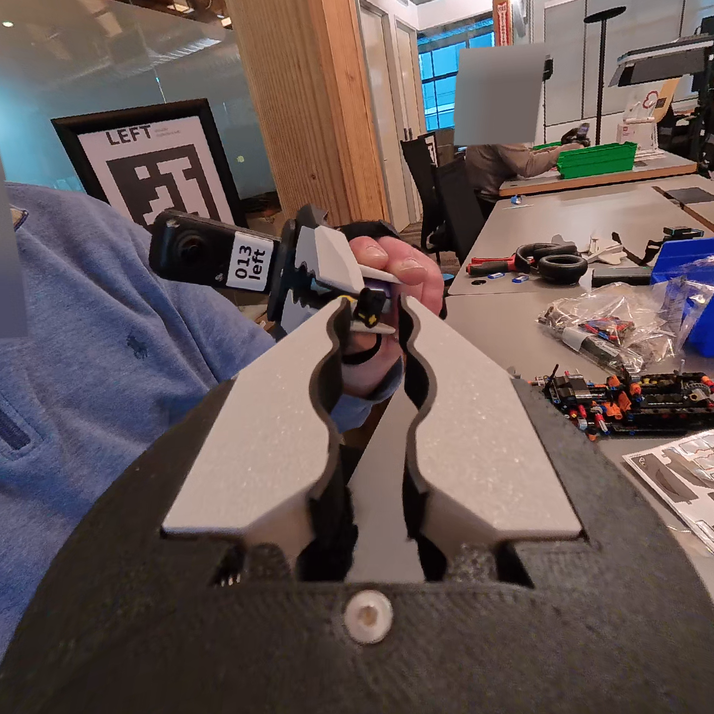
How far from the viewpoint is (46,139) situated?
101.05 inches

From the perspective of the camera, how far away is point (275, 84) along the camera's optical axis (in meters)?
0.71

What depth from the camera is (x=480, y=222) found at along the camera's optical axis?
57.10 inches

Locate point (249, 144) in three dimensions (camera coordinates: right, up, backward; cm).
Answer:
(-89.2, 179.5, -335.7)

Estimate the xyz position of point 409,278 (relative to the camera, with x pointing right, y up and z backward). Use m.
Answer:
(0.030, 0.044, -0.221)

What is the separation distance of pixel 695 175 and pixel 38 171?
3.46 meters

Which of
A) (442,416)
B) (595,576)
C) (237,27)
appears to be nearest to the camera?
(595,576)

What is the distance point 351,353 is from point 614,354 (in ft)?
1.47

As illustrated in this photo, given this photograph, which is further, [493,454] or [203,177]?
[203,177]

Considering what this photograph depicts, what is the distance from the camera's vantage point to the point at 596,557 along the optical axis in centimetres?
6.0

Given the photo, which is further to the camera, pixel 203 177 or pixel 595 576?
pixel 203 177

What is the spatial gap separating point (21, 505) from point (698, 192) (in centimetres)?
180.6

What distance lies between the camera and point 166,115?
70.2cm

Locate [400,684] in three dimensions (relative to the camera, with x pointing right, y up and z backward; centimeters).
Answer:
(0.5, -3.6, -4.6)

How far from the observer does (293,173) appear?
2.570 feet

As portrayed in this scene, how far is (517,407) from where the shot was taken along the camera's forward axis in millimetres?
85

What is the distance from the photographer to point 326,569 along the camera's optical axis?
1.234 feet

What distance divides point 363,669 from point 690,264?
2.632 ft

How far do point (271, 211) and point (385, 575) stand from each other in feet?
9.67

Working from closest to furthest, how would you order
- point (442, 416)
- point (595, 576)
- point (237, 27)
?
1. point (595, 576)
2. point (442, 416)
3. point (237, 27)

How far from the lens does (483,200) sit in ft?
6.77

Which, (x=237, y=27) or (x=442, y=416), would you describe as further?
(x=237, y=27)

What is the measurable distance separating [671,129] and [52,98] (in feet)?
19.06
